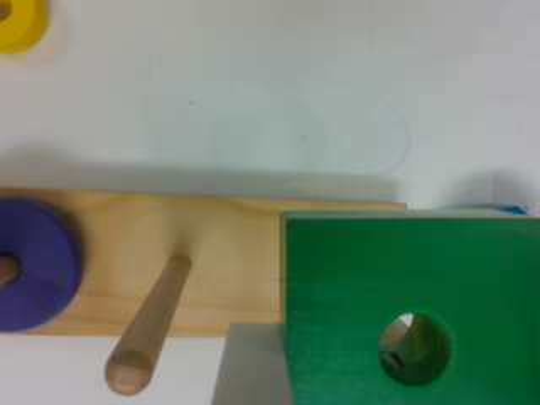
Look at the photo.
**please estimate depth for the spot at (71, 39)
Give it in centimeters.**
about 32.0 centimeters

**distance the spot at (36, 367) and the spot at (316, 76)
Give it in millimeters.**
about 255 millimeters

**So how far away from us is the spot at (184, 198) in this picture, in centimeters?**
about 31.1 centimeters

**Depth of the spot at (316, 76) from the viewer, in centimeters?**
about 33.1 centimeters

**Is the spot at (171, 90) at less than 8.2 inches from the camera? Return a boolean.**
false

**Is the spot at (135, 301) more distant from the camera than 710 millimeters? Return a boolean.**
false

